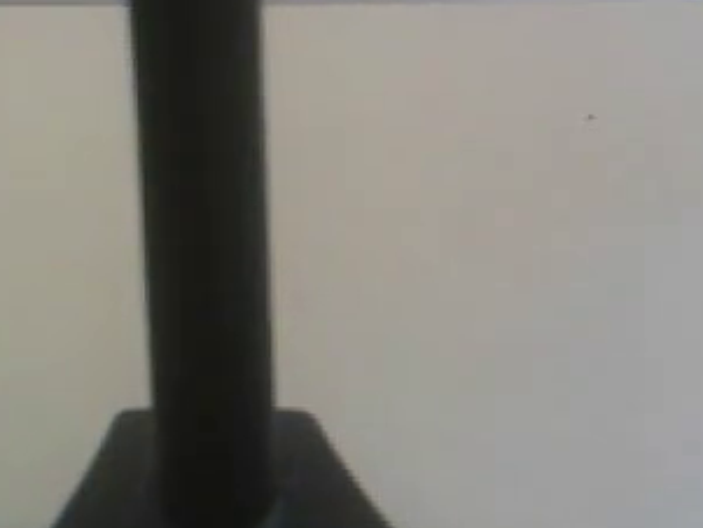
<question>At what distance from the camera does the spot at pixel (440, 220) appear?</question>
<answer>It's 41.9 centimeters away.</answer>
<question>Tell me how far into the scene the spot at pixel (519, 29) sits, measured from the camera.</question>
<answer>I'd say 48.7 centimeters.</answer>
<question>If you measured from the camera, would the spot at pixel (183, 132) or the spot at pixel (402, 524) be closer?</question>
<answer>The spot at pixel (183, 132) is nearer.</answer>
<question>How far off is the spot at pixel (500, 346) from whoever took this picture?</question>
<answer>Looks like 38.5 centimeters.</answer>
<question>How far into the scene is the spot at pixel (85, 318), counting from the camera?</question>
<answer>It's about 38.7 centimeters away.</answer>
<question>Determine whether the spot at pixel (416, 206) is located at a distance greater than 30 centimeters from the camera. Return a boolean.</question>
<answer>true</answer>
<question>Not the pixel distance, the real one: how far is the spot at pixel (519, 29) from the spot at pixel (416, 206)?</question>
<answer>I get 10.9 centimeters.</answer>
<question>In three-dimensional space, how far apart are the spot at pixel (183, 132) and the spot at pixel (440, 220)?</question>
<answer>Roughly 33.9 centimeters in a straight line.</answer>
